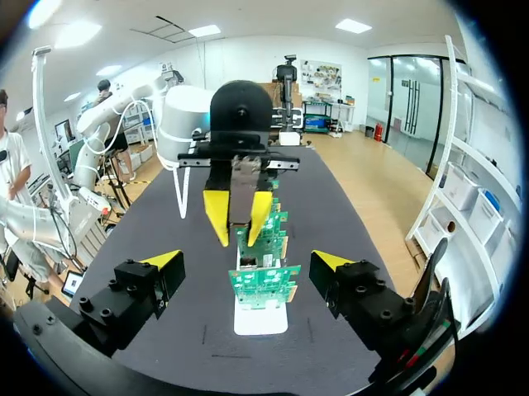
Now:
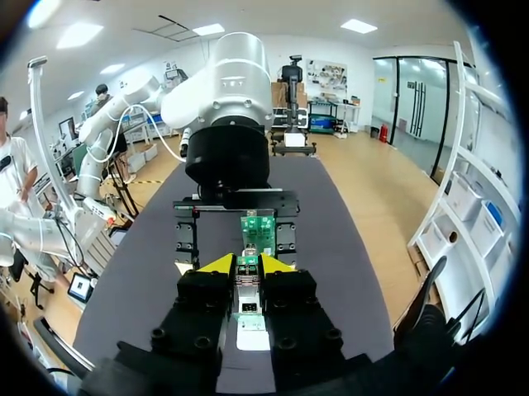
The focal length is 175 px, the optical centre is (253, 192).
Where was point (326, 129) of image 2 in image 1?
[320, 129]
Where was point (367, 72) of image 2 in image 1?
[361, 71]
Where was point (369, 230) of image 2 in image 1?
[367, 225]
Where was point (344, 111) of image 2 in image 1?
[338, 111]
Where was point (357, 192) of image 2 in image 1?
[353, 188]
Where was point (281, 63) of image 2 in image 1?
[276, 64]
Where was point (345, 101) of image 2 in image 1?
[339, 100]
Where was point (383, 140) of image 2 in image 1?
[377, 139]
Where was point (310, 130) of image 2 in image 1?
[305, 130]
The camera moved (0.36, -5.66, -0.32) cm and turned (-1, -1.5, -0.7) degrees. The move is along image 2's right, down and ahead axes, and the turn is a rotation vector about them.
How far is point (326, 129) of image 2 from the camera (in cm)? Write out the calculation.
Same point in image 1: (320, 129)
Lens distortion: too large to triangulate
Depth by eye ≈ 351.0 cm
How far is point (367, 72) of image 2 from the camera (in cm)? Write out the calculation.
Same point in image 1: (361, 71)
Lens distortion: too large to triangulate
Depth by eye ≈ 286.0 cm
